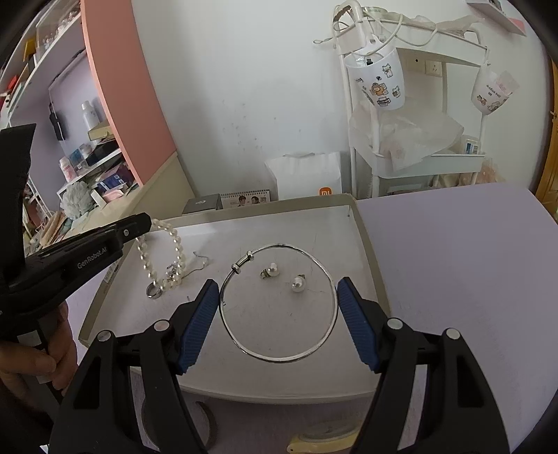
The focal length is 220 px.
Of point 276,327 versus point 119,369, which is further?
point 276,327

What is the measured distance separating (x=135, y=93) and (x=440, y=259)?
746 millimetres

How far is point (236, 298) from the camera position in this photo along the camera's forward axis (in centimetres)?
18.3

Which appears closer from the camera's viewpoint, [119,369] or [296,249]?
[119,369]

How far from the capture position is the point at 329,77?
51.8cm

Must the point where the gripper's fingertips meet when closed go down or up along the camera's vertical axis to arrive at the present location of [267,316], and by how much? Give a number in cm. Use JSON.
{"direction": "down", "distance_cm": 3.6}

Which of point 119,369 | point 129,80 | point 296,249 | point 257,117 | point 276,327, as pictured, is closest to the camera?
point 119,369

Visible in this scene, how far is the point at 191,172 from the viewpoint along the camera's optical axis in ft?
2.413

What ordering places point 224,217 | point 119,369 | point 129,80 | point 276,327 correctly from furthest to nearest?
point 129,80 → point 224,217 → point 276,327 → point 119,369

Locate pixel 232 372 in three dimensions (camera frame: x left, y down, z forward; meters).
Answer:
(0.034, 0.109, 0.132)

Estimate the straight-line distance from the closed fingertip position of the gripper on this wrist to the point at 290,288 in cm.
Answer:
5.4

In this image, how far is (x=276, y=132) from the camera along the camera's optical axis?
25.60 inches

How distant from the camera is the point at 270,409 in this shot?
108 millimetres

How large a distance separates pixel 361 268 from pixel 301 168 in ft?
1.777

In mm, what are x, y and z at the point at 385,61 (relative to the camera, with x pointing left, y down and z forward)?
(-161, -248, 221)

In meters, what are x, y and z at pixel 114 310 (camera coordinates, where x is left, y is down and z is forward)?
(0.195, 0.100, 0.187)

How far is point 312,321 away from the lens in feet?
0.501

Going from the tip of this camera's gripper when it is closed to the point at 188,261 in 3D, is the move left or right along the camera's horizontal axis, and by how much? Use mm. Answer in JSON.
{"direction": "left", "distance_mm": 102}

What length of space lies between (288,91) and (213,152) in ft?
1.067

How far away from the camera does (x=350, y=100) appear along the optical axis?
0.510 metres

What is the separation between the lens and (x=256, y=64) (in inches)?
19.53

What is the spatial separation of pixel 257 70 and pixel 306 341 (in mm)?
664

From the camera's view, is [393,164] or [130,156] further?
[130,156]

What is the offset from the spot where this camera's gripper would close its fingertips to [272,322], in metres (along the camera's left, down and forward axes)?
(0.006, 0.039, 0.030)

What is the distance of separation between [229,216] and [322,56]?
56.9 centimetres

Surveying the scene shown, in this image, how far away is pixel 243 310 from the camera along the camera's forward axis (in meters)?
0.172

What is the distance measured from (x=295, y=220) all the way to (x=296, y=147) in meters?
0.521
